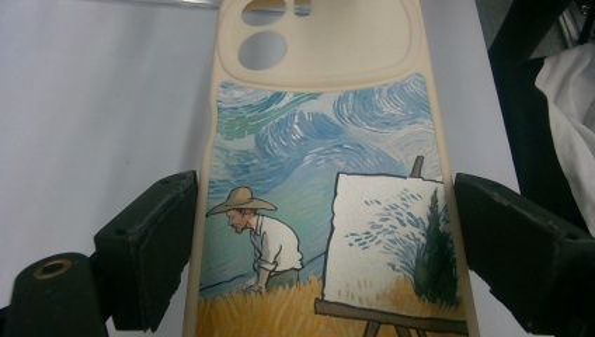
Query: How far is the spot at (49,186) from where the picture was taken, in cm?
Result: The depth is 19.1cm.
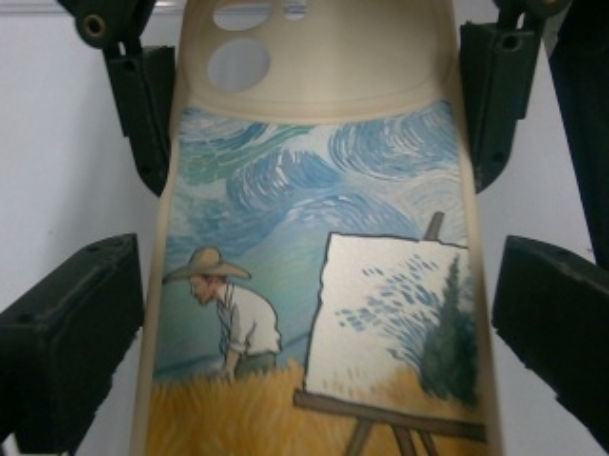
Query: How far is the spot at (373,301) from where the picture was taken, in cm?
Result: The depth is 9.2cm.
